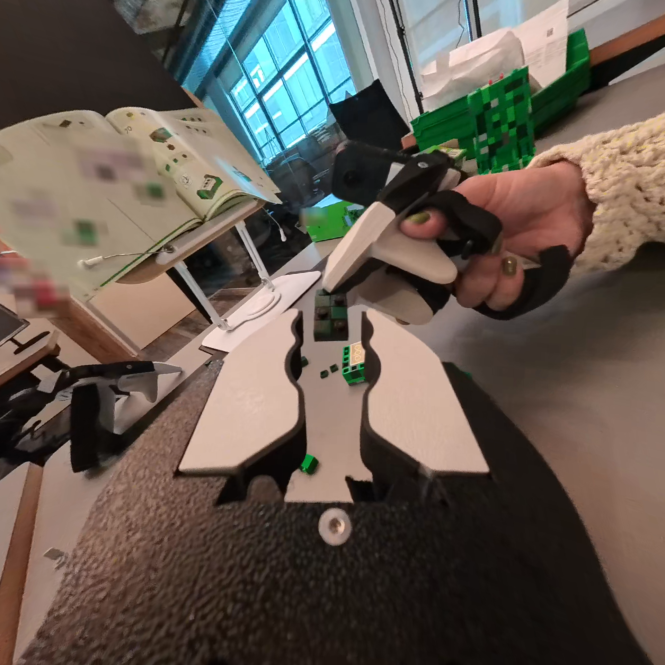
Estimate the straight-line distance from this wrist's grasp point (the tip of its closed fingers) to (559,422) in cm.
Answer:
14.5

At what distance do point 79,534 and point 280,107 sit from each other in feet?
19.736

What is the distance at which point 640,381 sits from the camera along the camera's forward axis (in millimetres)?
158

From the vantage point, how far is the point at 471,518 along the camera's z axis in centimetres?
5.4

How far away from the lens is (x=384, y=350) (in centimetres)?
9.9

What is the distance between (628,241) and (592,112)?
1.996ft

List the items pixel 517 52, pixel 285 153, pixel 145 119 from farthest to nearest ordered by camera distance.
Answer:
pixel 285 153 → pixel 517 52 → pixel 145 119

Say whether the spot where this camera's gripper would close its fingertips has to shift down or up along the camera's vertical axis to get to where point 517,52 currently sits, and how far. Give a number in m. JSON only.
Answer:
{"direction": "up", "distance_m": 0.489}

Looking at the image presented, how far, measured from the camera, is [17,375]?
3.900 feet

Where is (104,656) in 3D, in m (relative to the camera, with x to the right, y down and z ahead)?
(-0.030, 0.043, 0.037)

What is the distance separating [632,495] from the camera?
0.125 meters

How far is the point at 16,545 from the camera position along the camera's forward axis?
0.924 ft

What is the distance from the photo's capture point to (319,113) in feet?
14.653

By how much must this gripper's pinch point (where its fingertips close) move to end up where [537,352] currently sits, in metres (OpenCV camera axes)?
(0.148, 0.024, 0.058)

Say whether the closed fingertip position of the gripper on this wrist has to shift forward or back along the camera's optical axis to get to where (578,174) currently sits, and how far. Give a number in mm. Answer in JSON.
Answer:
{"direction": "forward", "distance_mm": 34}

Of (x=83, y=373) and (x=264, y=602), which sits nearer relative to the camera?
(x=264, y=602)

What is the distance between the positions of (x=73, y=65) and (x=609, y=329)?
65.4 centimetres

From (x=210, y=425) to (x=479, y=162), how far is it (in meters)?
0.488

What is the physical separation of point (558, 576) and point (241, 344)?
97 mm

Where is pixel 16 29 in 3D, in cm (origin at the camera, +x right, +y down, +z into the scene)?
(-37.9, -36.4, 33.5)

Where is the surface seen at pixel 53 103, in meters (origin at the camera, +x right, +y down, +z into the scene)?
(-0.339, -0.278, 0.339)

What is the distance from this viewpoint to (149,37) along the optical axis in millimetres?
3641

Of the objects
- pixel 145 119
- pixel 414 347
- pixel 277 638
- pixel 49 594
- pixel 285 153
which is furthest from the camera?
pixel 285 153

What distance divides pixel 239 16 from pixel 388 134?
418.0 centimetres

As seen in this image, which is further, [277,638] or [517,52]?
[517,52]

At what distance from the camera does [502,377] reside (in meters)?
0.198

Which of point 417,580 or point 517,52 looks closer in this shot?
point 417,580
